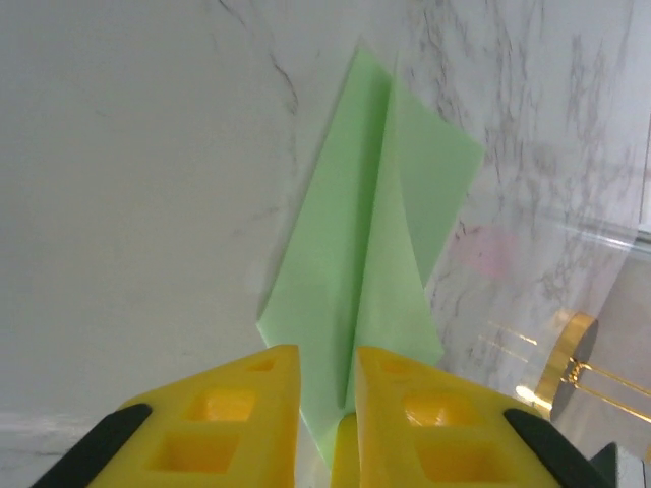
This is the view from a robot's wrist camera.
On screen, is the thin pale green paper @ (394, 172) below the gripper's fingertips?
no
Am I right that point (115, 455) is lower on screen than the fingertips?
yes
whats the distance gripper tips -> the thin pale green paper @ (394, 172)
96 mm
